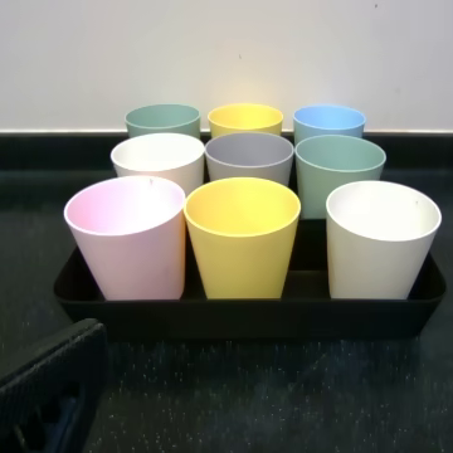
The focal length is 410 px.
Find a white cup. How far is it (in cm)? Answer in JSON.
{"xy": [383, 215], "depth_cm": 30.5}
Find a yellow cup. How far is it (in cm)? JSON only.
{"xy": [240, 209], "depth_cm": 29.9}
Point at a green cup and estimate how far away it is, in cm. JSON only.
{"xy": [337, 159], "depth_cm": 36.7}
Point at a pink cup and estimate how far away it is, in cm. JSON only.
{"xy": [122, 214], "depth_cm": 29.3}
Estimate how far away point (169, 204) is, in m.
0.287
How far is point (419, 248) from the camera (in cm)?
25.5
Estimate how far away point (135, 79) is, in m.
0.447
